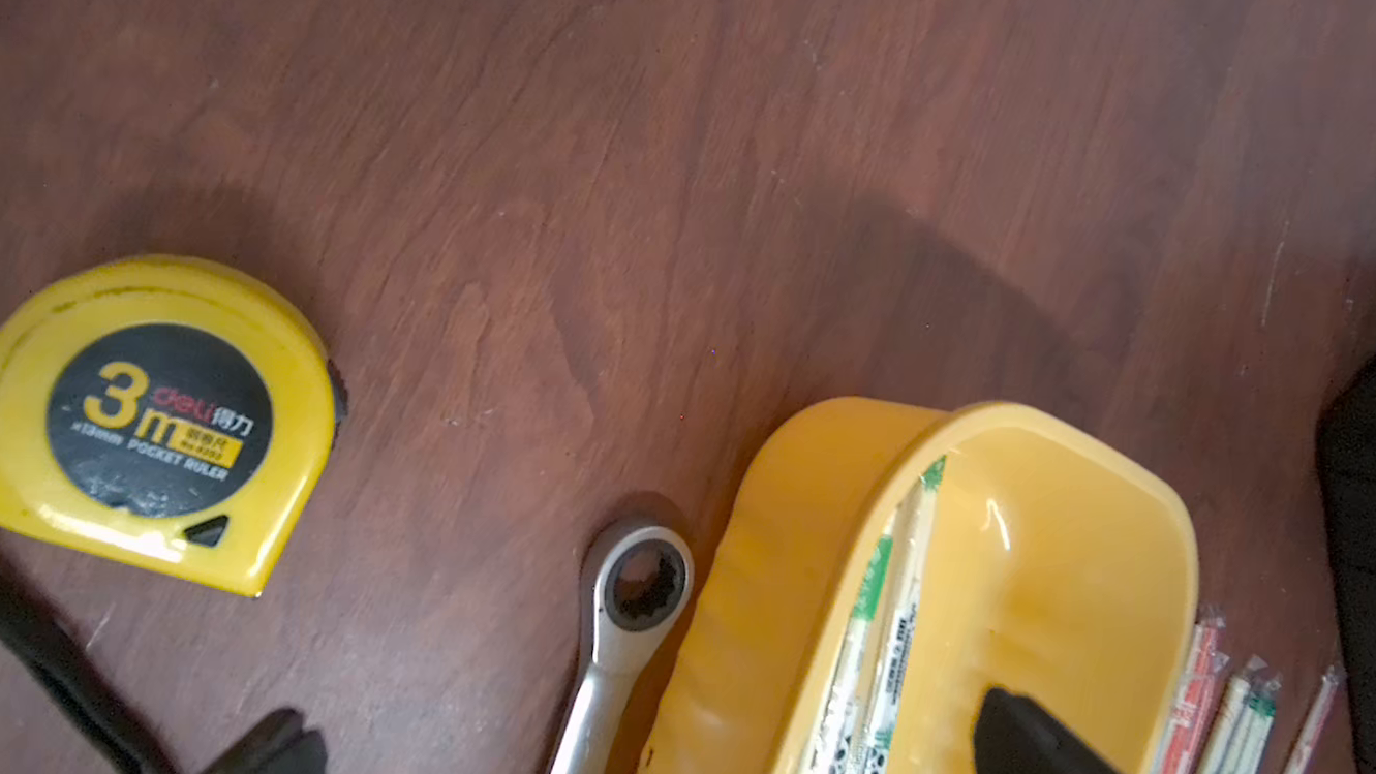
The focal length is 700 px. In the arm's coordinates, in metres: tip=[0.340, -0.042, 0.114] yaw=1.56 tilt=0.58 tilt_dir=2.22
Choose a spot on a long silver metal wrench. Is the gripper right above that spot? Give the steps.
Long silver metal wrench: at (641, 558)
Spot straight below the gripper: (486, 480)
Error right in the image: about 0.044 m
Error up in the image: about -0.029 m
Image right, in the arm's axes = (cos(yaw), sin(yaw)) = (cos(1.56), sin(1.56)) = (0.011, 1.000)
Image up, in the arm's axes = (-sin(yaw), cos(yaw)) = (-1.000, 0.011)
Move = error right * image right + error up * image up = 0.044 * (0.011, 1.000) + (-0.029) * (-1.000, 0.011) = (0.029, 0.044) m
New position = tip + move = (0.340, -0.042) + (0.029, 0.044) = (0.369, 0.002) m
Length of the move = sqrt(0.029^2 + 0.044^2) = 0.053 m
Lined up (within 0.02 m)? 0.053 >= 0.02, so no
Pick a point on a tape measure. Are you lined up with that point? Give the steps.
Tape measure: at (151, 407)
Spot straight below the gripper: (486, 480)
Error right in the image: about -0.066 m
Error up in the image: about 0.032 m
Image right, in the arm's axes = (cos(yaw), sin(yaw)) = (cos(1.56), sin(1.56)) = (0.011, 1.000)
Image up, in the arm's axes = (-sin(yaw), cos(yaw)) = (-1.000, 0.011)
Move = error right * image right + error up * image up = -0.066 * (0.011, 1.000) + 0.032 * (-1.000, 0.011) = (-0.033, -0.066) m
New position = tip + move = (0.340, -0.042) + (-0.033, -0.066) = (0.307, -0.108) m
Length of the move = sqrt((-0.033)^2 + (-0.066)^2) = 0.074 m
Lined up (within 0.02 m)? 0.074 >= 0.02, so no
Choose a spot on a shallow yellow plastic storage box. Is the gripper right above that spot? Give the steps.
Shallow yellow plastic storage box: at (1061, 558)
Spot straight below the gripper: (486, 480)
Error right in the image: about 0.188 m
Error up in the image: about -0.045 m
Image right, in the arm's axes = (cos(yaw), sin(yaw)) = (cos(1.56), sin(1.56)) = (0.011, 1.000)
Image up, in the arm's axes = (-sin(yaw), cos(yaw)) = (-1.000, 0.011)
Move = error right * image right + error up * image up = 0.188 * (0.011, 1.000) + (-0.045) * (-1.000, 0.011) = (0.047, 0.188) m
New position = tip + move = (0.340, -0.042) + (0.047, 0.188) = (0.387, 0.146) m
Length of the move = sqrt(0.047^2 + 0.188^2) = 0.194 m
Lined up (within 0.02 m)? 0.194 >= 0.02, so no
